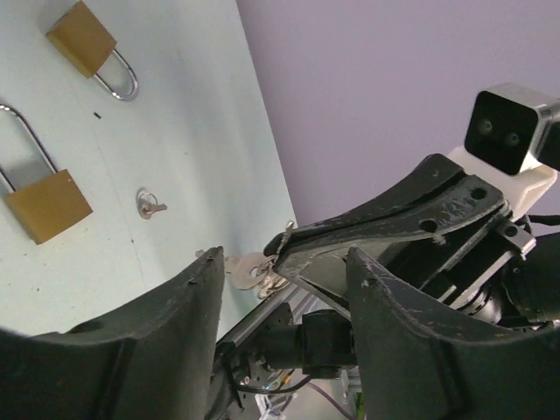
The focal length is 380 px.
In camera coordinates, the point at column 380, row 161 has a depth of 75.2 cm.
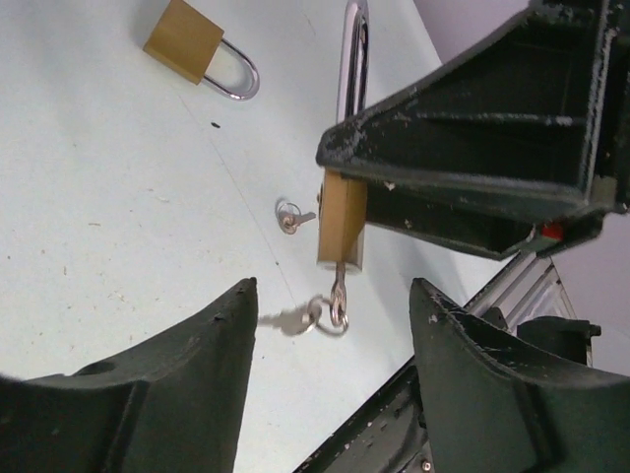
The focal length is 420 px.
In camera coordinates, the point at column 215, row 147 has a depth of 37.8 cm.
